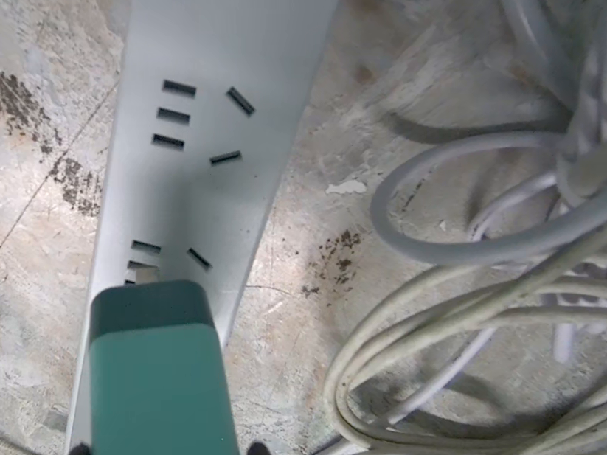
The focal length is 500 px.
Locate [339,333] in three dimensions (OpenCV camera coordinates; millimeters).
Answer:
(10, 35, 191)

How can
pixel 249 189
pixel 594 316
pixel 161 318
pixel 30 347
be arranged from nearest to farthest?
pixel 161 318 < pixel 249 189 < pixel 594 316 < pixel 30 347

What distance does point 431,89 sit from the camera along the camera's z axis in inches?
5.94

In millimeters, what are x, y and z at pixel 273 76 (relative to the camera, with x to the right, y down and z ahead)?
(-7, -31, 111)

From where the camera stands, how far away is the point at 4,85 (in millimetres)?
128

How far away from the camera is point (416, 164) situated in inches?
5.95

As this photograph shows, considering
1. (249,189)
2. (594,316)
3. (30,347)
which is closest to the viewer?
(249,189)

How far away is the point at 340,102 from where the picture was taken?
149 mm

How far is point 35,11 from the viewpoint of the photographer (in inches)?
4.73

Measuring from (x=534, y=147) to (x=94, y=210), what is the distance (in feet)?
0.42

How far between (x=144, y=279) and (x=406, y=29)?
9.3 centimetres

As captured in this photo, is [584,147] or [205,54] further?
[584,147]

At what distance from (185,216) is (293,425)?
0.12 metres

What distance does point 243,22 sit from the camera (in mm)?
104

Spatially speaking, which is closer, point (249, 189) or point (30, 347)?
point (249, 189)

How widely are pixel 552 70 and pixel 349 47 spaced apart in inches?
2.00

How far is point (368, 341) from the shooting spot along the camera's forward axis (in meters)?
0.17

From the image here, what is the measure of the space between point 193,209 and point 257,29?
0.04m

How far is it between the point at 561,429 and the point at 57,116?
0.21m

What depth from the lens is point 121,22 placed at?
126mm

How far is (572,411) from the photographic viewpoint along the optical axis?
22.1 centimetres

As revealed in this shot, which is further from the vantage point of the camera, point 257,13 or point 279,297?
point 279,297

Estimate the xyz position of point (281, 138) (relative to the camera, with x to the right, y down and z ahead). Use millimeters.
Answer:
(-6, -19, 118)
